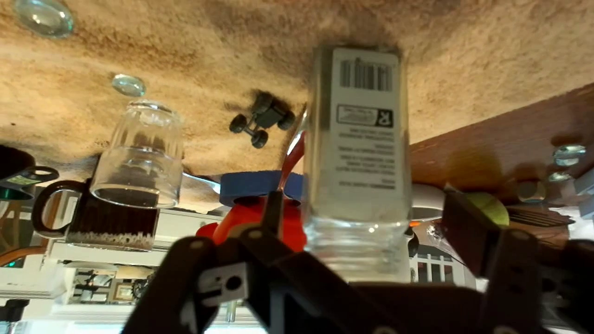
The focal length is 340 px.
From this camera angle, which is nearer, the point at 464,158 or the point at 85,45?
the point at 85,45

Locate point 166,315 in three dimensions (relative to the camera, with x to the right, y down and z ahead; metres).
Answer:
(-0.032, 0.035, 0.081)

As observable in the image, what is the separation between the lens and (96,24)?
153 mm

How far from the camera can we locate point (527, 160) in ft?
0.948

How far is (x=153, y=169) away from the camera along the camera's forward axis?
20.9cm

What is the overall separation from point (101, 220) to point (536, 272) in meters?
0.317

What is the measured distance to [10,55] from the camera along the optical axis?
0.585 ft

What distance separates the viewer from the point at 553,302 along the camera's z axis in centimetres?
11.6

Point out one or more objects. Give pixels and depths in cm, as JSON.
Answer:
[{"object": "smooth red bowl", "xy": [248, 215], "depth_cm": 34.9}]

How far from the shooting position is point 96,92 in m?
0.211

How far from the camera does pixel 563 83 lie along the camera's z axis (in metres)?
0.179

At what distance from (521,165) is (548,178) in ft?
0.171

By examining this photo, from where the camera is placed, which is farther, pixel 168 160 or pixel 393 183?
pixel 168 160

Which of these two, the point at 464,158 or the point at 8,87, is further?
the point at 464,158

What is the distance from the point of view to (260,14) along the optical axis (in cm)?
14.3

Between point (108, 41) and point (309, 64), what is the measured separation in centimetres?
9.8

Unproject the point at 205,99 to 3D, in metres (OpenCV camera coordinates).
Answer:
(-0.060, -0.043, 0.215)

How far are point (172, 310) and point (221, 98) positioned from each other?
15.3 centimetres
